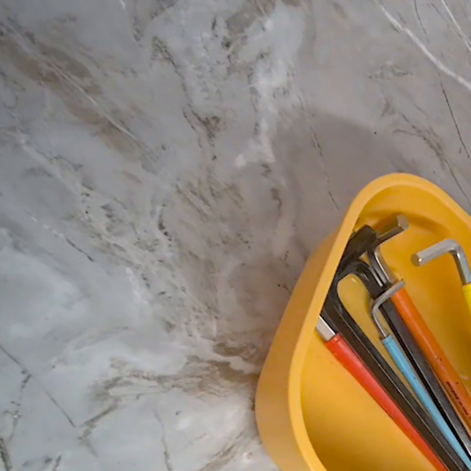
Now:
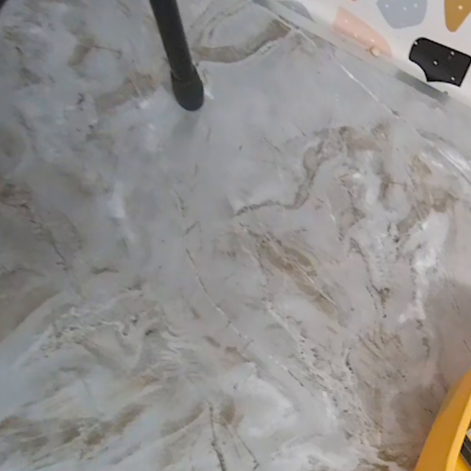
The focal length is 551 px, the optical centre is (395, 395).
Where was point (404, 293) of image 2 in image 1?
[242, 124]
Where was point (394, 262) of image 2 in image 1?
[225, 78]
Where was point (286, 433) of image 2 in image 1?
[71, 329]
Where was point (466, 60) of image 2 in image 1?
out of view
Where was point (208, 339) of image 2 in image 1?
out of view
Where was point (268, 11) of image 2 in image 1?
out of view
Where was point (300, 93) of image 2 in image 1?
out of view
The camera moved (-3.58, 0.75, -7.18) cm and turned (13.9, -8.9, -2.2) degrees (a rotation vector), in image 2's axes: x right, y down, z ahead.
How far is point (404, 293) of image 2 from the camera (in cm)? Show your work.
In image 1: (242, 124)
Lens distortion: small, but non-square pixels can throw off triangulation
Depth by eye ≈ 39.9 cm
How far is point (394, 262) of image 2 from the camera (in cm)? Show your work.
In image 1: (225, 78)
Lens distortion: small, but non-square pixels can throw off triangulation
Depth by eye ≈ 40.2 cm
